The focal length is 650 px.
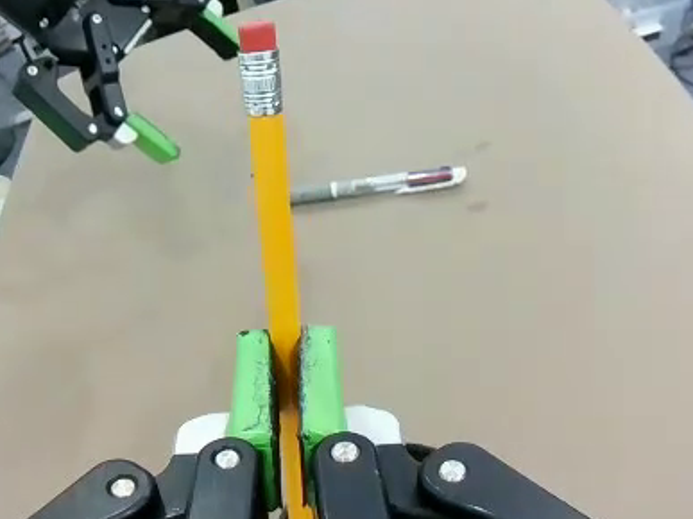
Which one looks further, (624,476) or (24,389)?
(24,389)

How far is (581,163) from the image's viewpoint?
1.365 feet

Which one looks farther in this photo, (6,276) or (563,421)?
(6,276)

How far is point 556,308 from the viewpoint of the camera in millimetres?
355

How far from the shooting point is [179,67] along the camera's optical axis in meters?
0.62

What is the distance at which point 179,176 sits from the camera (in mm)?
509

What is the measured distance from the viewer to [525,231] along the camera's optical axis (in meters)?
0.39

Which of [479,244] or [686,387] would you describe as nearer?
[686,387]

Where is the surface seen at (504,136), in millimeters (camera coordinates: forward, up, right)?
(450, 86, 114)

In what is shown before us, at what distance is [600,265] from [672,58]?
5.401ft

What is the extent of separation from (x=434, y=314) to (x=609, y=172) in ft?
0.51

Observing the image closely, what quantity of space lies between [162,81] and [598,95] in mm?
413

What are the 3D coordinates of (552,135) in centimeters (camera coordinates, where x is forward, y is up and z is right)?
(43.9, 8.6, 14.7)

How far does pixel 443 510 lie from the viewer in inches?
3.61

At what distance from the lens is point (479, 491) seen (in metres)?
0.09

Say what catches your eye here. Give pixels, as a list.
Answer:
- pencil [276, 235]

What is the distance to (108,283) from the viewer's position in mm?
451

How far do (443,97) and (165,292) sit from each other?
25.6 cm
